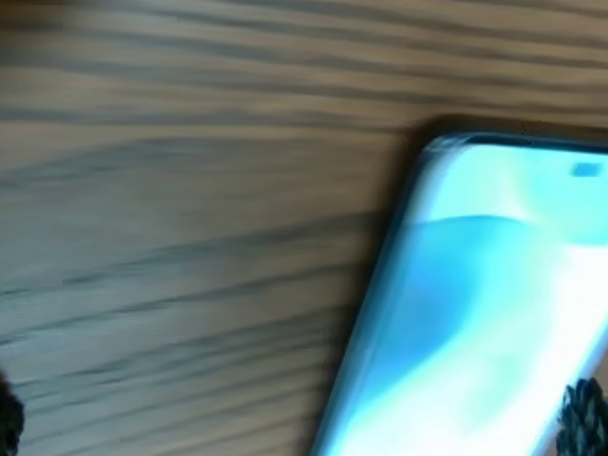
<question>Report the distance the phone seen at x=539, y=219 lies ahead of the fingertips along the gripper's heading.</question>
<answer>About 0.031 metres.</answer>
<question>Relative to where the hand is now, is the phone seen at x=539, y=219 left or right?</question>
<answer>Right.</answer>
